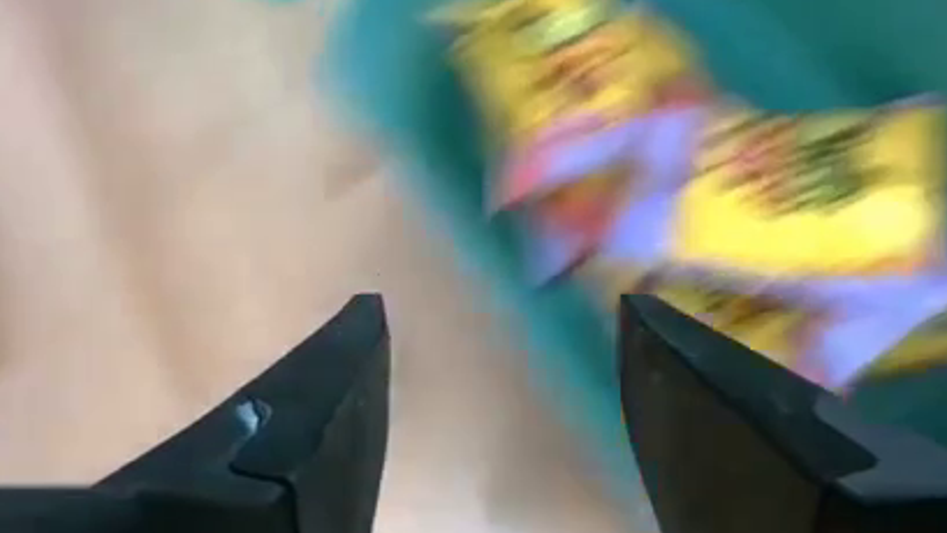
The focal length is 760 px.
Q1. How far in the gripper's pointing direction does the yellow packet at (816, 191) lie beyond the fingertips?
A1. About 8.7 centimetres.

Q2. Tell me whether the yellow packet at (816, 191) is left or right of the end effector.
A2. Right, that's it.

